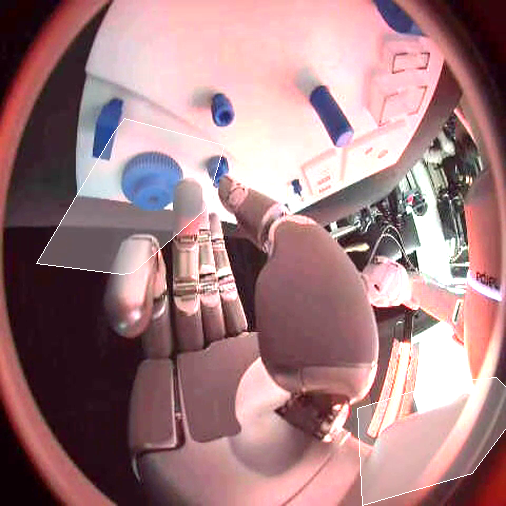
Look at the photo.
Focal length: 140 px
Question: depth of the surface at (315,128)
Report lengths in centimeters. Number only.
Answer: 11.2

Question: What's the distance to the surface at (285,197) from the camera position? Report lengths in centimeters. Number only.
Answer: 25.5

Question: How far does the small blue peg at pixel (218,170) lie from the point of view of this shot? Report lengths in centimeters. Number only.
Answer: 12.5

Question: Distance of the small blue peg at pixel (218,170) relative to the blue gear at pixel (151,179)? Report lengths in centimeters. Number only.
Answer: 6.1

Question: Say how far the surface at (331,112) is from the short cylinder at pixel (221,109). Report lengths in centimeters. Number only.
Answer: 7.1

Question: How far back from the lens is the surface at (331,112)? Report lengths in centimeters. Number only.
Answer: 6.7

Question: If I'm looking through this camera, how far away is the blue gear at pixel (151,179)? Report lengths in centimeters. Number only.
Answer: 10.0

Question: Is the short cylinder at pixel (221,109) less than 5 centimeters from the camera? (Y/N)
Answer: N

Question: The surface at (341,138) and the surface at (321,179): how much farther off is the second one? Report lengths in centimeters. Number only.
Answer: 13.8

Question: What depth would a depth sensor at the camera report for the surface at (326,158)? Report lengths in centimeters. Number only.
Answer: 15.8

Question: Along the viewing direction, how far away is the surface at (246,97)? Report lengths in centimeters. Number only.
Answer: 7.6

